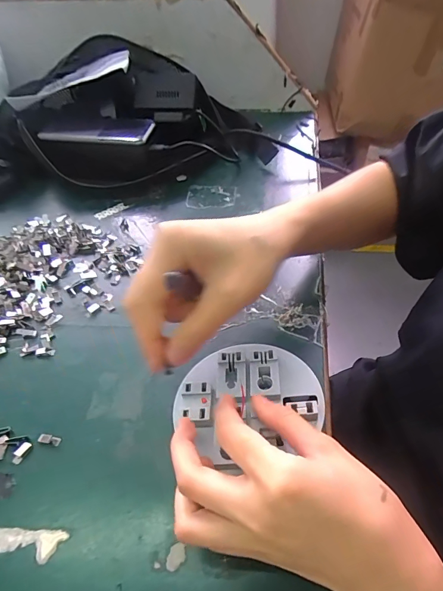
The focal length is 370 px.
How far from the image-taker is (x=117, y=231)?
0.42 metres

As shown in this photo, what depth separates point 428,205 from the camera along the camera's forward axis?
30.2 cm

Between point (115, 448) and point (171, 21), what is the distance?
1.734ft

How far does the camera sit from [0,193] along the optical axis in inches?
19.13

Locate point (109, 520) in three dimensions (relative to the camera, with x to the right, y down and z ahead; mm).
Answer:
(-68, 142, 228)

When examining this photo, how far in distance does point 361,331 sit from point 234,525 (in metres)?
1.44

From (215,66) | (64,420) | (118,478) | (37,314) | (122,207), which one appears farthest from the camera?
(215,66)

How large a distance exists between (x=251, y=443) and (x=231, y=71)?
21.77 inches

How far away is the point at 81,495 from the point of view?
23.9 centimetres

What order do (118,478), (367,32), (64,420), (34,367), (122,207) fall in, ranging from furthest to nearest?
1. (367,32)
2. (122,207)
3. (34,367)
4. (64,420)
5. (118,478)

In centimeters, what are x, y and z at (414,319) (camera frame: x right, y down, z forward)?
(17.8, 2.3, 32.0)

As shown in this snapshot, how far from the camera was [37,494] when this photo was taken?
243 millimetres

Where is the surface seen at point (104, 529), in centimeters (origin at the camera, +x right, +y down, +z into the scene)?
(-7.0, 14.6, 22.4)

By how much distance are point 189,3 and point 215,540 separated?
0.60 meters

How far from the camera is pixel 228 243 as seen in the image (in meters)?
0.22

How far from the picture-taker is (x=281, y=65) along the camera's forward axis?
563 millimetres

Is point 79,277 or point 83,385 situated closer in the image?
point 83,385

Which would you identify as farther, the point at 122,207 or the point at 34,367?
the point at 122,207

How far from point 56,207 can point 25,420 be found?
26.6cm

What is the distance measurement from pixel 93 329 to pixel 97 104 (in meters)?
0.30

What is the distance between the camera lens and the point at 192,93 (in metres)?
0.48

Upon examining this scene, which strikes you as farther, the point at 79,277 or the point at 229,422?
the point at 79,277

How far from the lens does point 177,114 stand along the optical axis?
48.1 cm
